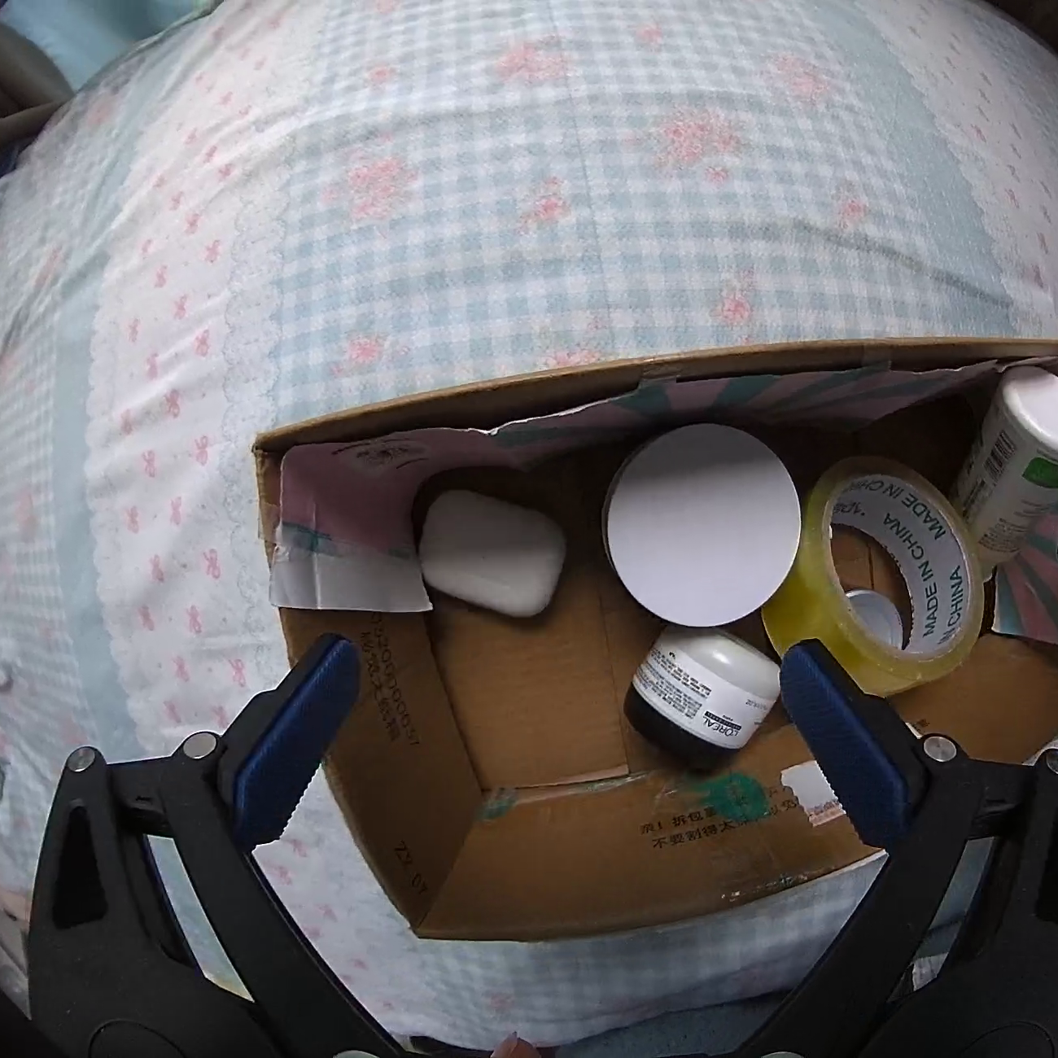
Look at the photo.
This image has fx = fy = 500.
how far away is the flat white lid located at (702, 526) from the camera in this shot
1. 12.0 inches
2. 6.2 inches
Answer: 2
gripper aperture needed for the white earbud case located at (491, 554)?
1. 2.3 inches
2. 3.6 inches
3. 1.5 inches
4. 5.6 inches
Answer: 1
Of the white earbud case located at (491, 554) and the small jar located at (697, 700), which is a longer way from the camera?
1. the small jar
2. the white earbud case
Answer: 2
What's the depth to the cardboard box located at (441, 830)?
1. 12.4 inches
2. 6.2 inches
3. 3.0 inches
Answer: 2
